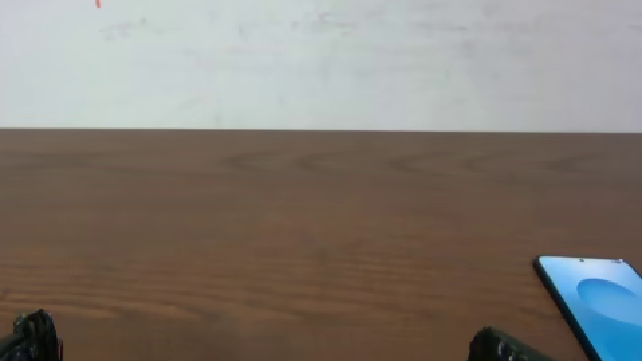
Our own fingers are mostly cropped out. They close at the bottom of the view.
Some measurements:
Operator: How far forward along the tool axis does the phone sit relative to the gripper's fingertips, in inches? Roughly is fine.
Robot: Roughly 6 inches.
